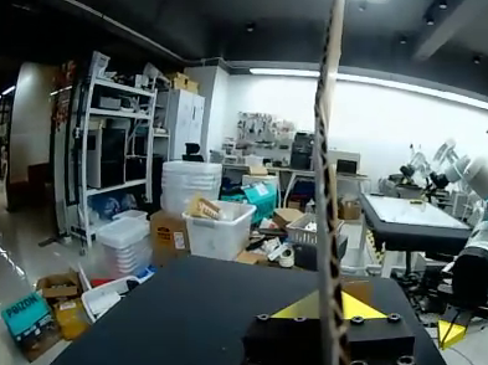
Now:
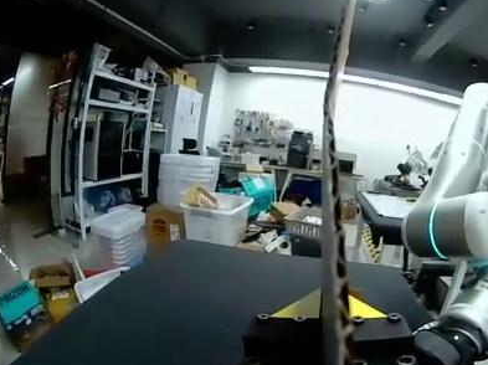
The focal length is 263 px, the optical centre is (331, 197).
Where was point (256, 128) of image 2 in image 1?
[259, 130]
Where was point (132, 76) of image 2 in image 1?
[132, 83]
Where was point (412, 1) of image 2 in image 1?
[412, 0]
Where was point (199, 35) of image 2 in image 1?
[199, 39]
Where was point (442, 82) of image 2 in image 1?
[444, 80]
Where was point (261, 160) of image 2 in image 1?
[265, 162]
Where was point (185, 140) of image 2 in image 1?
[188, 145]
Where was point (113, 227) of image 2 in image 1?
[118, 237]
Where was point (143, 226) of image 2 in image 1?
[147, 234]
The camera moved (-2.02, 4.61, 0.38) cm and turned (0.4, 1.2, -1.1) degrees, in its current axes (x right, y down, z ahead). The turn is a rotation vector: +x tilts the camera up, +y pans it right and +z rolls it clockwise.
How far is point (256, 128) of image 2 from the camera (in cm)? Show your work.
Same point in image 1: (259, 130)
Lens distortion: small
Corrected for the turn = (259, 130) rotated by (-0.4, -1.2, 1.1) degrees = (254, 130)
Parallax in x = 254 - 256 = -2 px, too small to triangulate
Estimated depth ≈ 491.0 cm
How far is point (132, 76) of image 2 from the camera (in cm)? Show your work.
Same point in image 1: (132, 83)
Lens distortion: too large to triangulate
Estimated depth ≈ 231.5 cm
